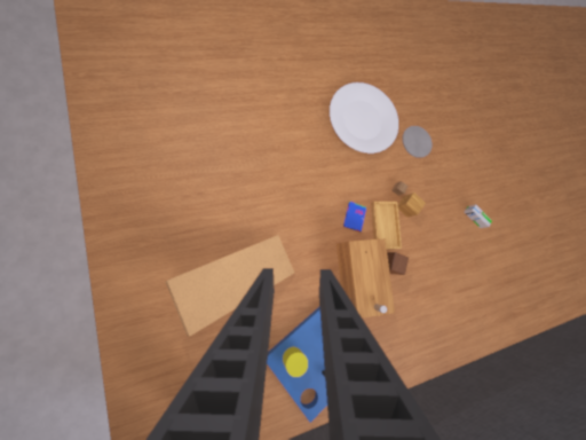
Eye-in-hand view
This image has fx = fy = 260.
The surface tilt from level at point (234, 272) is 30 deg.
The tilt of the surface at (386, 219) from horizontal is 0 deg.
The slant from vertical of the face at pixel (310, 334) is 90 deg.
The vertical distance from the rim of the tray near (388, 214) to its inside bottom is 0.01 m.
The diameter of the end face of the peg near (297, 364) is 0.04 m.
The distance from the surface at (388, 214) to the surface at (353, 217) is 0.10 m.
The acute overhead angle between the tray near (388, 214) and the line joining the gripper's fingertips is 87 deg.
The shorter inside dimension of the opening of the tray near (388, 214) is 0.06 m.
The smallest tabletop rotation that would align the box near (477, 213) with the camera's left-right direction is 41 deg.
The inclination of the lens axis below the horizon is 74 deg.
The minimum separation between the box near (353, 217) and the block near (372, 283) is 0.02 m.
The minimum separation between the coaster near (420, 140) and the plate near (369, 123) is 0.03 m.
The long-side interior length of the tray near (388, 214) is 0.11 m.
